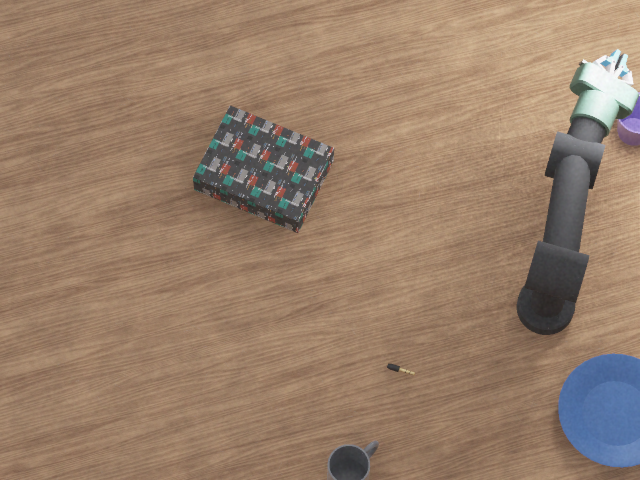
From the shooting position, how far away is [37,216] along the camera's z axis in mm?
3930

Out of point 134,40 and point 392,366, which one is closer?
point 392,366

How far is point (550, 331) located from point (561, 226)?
16.16 inches

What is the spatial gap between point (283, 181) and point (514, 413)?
1.951 feet

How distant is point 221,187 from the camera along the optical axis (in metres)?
3.891

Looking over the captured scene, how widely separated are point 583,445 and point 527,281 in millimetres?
481

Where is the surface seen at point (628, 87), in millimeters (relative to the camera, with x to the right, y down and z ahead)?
(536, -265, 3703)

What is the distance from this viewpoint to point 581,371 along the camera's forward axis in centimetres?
380.3

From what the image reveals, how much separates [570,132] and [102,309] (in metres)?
0.903

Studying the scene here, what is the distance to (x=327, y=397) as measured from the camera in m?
3.802

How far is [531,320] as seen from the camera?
3823 millimetres

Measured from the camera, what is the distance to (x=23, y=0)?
410.0 centimetres

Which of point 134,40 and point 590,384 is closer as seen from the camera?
point 590,384

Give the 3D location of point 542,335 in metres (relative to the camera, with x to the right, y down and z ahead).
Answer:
(0.402, 0.172, 3.850)

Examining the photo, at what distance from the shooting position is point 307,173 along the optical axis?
3903 mm

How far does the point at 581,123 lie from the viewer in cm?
365.6

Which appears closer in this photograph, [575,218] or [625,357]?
[575,218]
